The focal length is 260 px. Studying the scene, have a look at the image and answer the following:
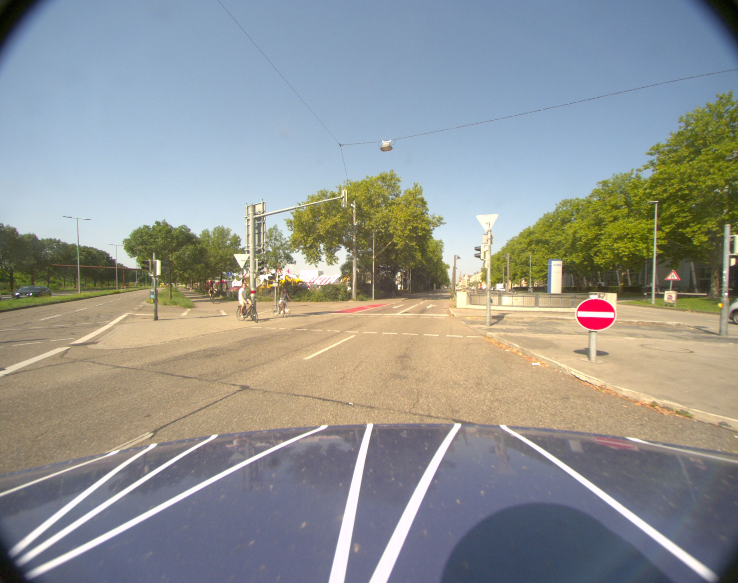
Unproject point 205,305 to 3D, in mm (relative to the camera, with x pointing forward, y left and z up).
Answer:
(25680, 16286, -1090)

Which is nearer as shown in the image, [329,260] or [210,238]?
[329,260]

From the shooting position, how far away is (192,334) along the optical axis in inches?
399

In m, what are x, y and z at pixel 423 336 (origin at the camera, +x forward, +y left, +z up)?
(9.06, -1.85, -1.48)

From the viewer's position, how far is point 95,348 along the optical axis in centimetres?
776

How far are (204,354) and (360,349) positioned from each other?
13.6ft

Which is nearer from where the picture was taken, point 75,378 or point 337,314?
point 75,378

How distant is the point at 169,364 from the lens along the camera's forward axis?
6015 millimetres

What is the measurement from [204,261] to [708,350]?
125ft

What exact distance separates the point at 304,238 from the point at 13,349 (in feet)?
79.5

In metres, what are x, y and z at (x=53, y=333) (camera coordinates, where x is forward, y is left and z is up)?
(10.27, 12.57, -1.56)

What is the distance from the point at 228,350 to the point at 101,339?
19.1ft

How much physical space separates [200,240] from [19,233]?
4173cm

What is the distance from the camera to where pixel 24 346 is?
802 centimetres

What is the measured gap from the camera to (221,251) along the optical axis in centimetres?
3250

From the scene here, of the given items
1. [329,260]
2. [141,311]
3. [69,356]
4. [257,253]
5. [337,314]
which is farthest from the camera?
[329,260]

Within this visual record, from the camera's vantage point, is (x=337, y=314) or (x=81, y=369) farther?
(x=337, y=314)

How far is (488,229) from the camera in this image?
999cm

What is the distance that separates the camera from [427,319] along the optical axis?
13.9 metres

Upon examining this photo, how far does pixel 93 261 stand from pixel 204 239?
67416mm

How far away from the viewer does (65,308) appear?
20.9 metres

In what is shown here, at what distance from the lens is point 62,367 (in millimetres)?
5825

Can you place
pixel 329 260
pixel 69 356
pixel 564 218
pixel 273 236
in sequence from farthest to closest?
1. pixel 564 218
2. pixel 329 260
3. pixel 273 236
4. pixel 69 356
